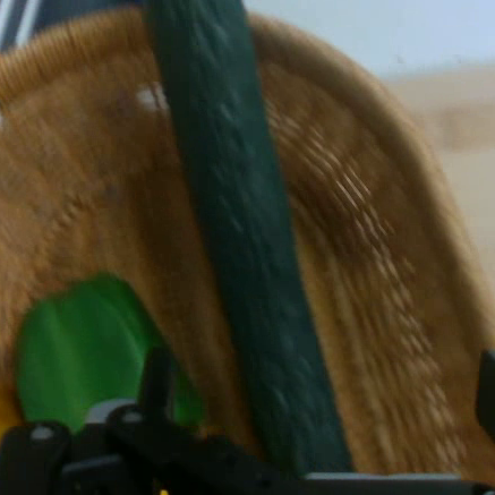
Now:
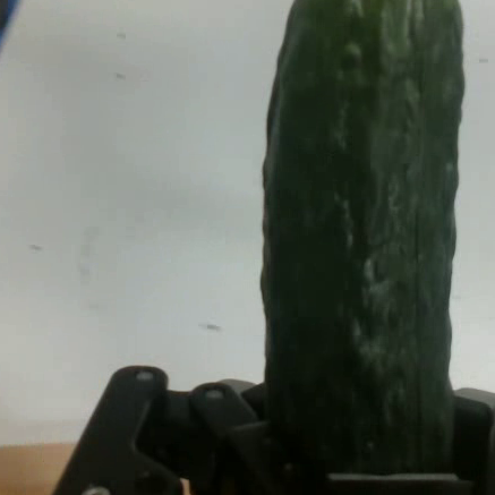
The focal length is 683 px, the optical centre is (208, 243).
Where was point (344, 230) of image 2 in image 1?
moved
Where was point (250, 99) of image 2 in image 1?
out of view
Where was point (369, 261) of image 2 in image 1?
moved
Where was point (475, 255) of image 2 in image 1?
out of view
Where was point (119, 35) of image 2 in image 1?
out of view
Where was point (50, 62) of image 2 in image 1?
out of view
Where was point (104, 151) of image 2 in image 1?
out of view
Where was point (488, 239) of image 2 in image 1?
out of view
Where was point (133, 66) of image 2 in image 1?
out of view
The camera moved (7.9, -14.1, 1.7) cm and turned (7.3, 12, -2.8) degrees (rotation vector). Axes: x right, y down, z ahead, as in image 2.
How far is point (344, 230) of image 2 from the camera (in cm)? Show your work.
In image 1: it moved, so can't triangulate
Estimated depth ~ 10.8 cm
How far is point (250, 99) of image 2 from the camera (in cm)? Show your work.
In image 1: out of view, so can't triangulate
Estimated depth ~ 47.8 cm
